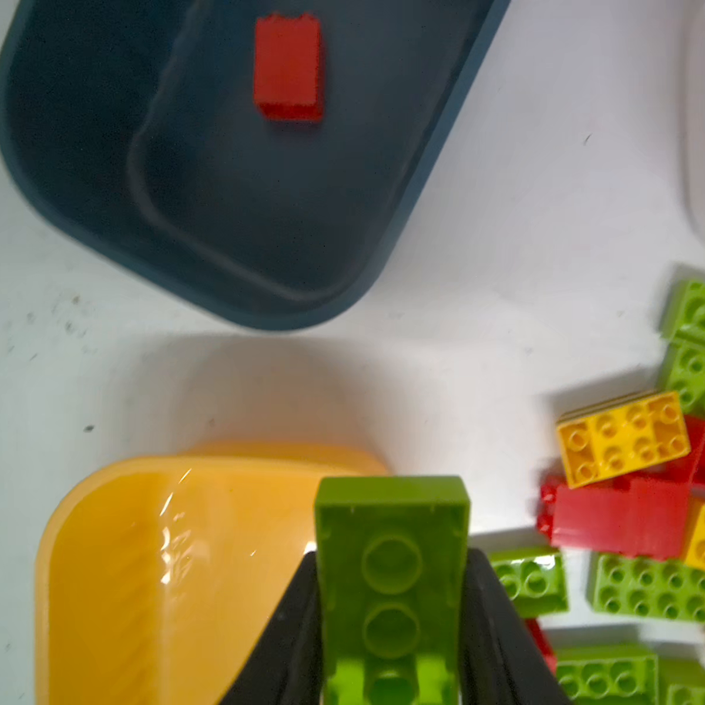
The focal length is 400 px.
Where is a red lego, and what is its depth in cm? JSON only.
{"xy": [286, 37], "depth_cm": 19.4}
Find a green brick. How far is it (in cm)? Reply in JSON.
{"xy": [392, 524], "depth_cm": 8.0}
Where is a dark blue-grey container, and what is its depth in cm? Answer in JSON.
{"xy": [255, 214], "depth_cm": 21.4}
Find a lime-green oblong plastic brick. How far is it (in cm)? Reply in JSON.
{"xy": [635, 586], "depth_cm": 21.8}
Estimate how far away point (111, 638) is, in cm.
20.6
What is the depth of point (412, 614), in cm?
8.0
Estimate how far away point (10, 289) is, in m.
0.220
